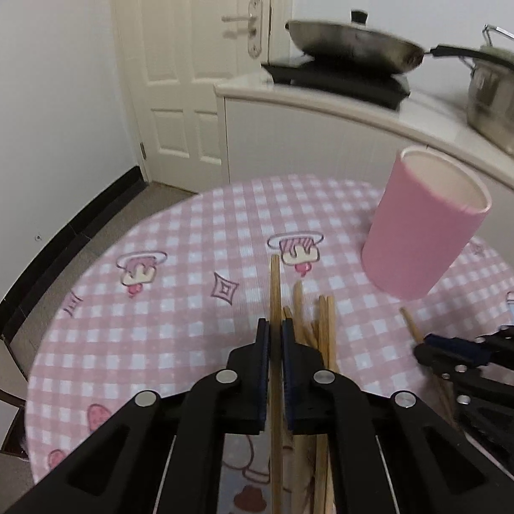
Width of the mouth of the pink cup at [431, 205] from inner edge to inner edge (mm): 78
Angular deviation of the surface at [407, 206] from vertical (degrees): 1
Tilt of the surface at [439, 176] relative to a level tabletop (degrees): 69
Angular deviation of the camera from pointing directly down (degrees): 40
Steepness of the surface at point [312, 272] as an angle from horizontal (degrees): 0
